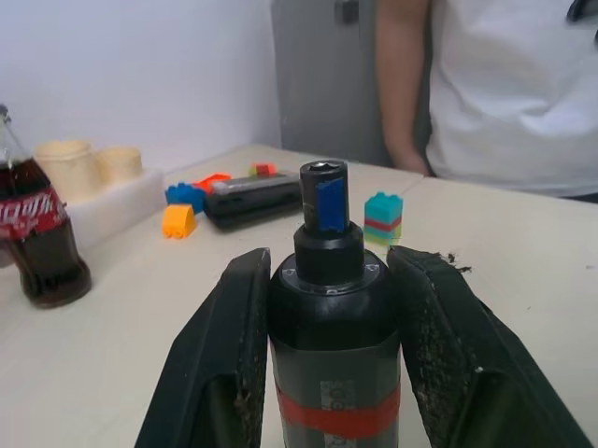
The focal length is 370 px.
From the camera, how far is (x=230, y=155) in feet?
2.605

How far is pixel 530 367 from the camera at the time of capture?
0.061 meters

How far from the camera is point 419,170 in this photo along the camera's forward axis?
692 mm

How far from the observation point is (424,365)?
7.3 cm

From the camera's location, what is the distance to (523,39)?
49.2 centimetres

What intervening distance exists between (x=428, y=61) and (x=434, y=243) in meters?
0.401

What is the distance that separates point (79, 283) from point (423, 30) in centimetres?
62.9

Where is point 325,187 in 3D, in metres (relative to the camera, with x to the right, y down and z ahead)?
(0.005, -0.009, 0.080)

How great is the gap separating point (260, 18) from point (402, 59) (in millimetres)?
360

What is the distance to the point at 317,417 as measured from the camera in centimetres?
8.9

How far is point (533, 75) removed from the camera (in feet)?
1.665

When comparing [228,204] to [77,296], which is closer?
[77,296]

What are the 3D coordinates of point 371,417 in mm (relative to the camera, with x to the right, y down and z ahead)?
(17, 45, 89)

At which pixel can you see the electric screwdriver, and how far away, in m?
[334, 307], 0.081 m

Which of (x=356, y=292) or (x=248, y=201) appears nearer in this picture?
(x=356, y=292)

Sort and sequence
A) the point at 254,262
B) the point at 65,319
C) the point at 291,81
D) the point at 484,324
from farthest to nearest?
1. the point at 291,81
2. the point at 65,319
3. the point at 254,262
4. the point at 484,324

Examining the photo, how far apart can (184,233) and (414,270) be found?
42.1 cm

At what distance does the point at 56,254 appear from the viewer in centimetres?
33.7
